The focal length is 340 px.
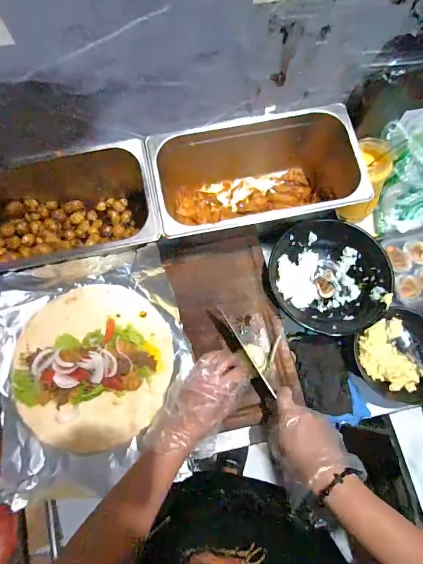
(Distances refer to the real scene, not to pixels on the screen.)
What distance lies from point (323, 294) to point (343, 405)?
180 mm

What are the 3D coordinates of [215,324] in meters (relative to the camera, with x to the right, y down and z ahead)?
(0.007, 0.068, 0.548)

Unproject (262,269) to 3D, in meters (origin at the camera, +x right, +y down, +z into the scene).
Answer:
(0.086, -0.022, 0.569)

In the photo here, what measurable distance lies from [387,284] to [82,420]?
1.724 feet

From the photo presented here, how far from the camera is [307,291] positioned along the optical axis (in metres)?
0.590

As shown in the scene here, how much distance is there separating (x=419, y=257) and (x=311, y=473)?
0.423 meters

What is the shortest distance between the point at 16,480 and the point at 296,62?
2.267 ft

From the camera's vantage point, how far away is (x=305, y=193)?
65.2cm

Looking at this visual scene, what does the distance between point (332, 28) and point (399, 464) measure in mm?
622

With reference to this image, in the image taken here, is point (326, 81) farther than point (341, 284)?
No

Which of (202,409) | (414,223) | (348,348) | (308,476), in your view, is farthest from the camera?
(414,223)

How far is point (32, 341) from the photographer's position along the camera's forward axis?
0.537 meters

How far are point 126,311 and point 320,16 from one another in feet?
1.584

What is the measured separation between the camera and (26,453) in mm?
490

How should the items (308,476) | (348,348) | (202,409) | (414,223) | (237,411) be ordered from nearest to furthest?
(308,476) → (202,409) → (237,411) → (348,348) → (414,223)

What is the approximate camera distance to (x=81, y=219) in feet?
2.022

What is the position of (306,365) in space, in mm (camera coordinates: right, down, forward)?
(160, 139, 571)

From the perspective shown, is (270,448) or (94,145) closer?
(270,448)

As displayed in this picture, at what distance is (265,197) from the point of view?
66.2 cm

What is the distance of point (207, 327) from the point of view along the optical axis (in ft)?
1.797

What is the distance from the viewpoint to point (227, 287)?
1.870 ft

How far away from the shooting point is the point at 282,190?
65.8 cm

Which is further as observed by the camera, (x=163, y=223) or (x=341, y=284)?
(x=341, y=284)
